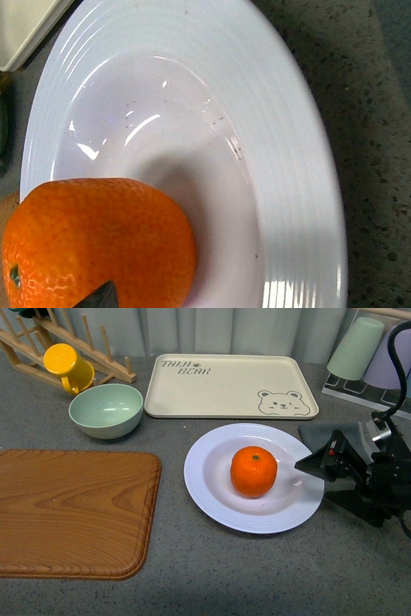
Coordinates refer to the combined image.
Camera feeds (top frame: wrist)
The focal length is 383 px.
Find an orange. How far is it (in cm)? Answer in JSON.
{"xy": [101, 257], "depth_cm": 12.6}
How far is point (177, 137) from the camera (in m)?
0.174
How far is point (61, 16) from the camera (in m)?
0.258
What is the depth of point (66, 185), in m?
0.138
